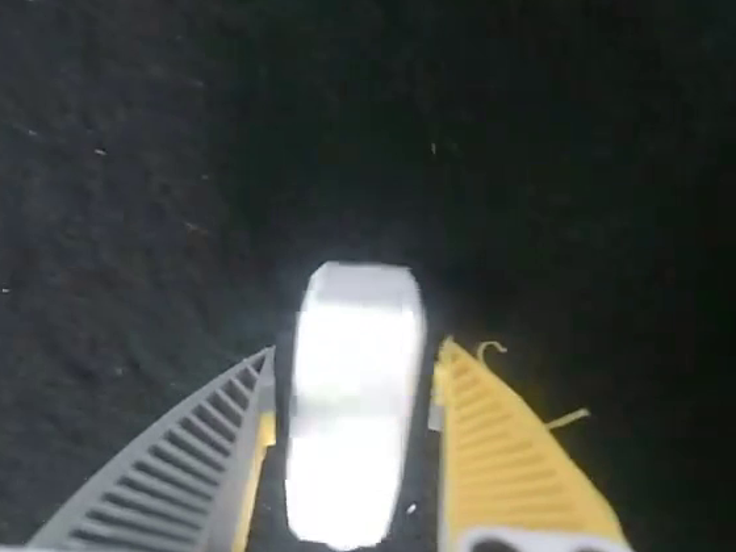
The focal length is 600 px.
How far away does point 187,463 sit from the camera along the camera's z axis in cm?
9.1

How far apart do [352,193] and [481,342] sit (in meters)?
0.045

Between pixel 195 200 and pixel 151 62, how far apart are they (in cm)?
3.0

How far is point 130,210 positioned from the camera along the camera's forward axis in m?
0.134

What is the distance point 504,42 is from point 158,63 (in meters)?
0.072

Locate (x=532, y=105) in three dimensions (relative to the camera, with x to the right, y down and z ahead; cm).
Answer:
(3.4, -3.5, 12.4)

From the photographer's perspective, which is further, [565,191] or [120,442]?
[120,442]

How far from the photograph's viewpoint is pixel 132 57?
0.126 m

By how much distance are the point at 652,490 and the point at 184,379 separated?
11.4cm

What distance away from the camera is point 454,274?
5.26 inches

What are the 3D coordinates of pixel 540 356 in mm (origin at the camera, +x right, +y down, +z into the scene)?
(39, 18, 137)

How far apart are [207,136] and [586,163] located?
81mm

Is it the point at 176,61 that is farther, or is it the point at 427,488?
the point at 427,488

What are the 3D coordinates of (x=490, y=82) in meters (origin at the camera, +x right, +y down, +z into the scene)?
(0.025, -0.039, 0.124)

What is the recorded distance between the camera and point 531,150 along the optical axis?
0.126 meters

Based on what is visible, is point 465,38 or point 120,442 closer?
point 465,38

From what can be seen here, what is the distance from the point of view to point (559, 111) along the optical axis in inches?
4.89

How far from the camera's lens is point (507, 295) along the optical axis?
13.4 centimetres

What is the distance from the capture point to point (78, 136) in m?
0.131

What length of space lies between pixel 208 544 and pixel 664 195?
4.29 inches

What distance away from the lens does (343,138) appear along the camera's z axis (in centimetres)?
12.8
